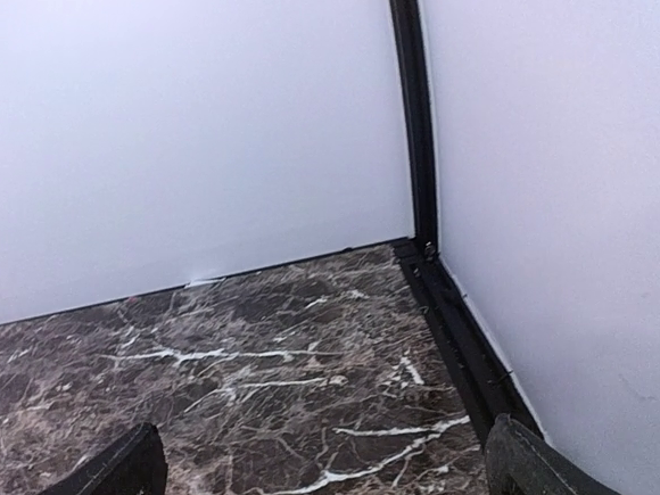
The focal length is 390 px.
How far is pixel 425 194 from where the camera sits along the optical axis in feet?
1.754

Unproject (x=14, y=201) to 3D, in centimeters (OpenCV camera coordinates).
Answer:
(-49.3, -7.3, 46.9)

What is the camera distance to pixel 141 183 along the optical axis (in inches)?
19.38

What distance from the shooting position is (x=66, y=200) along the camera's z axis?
0.484m

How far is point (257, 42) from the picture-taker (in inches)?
16.76

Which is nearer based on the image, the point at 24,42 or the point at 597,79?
the point at 597,79

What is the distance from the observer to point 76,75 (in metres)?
0.404

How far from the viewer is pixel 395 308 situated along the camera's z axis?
43.5 centimetres

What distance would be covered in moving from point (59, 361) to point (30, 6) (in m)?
0.491

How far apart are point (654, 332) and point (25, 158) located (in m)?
0.711

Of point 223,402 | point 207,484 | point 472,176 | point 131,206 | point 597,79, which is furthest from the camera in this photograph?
point 131,206

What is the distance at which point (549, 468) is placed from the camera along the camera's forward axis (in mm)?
66

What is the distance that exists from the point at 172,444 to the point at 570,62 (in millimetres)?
446

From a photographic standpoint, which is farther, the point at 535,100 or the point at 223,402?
the point at 223,402

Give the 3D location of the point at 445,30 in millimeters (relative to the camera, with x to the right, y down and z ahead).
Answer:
(123, -231, 359)

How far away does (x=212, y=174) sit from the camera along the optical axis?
1.644ft

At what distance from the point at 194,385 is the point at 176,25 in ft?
1.380

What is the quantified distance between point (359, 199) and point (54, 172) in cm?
45.0

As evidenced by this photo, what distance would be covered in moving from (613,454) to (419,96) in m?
0.436

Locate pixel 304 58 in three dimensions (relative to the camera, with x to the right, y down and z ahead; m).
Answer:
(-0.031, -0.233, 0.443)

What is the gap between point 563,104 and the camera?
213mm

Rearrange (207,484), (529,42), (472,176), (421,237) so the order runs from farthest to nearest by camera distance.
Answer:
1. (421,237)
2. (472,176)
3. (207,484)
4. (529,42)

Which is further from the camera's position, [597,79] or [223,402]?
[223,402]
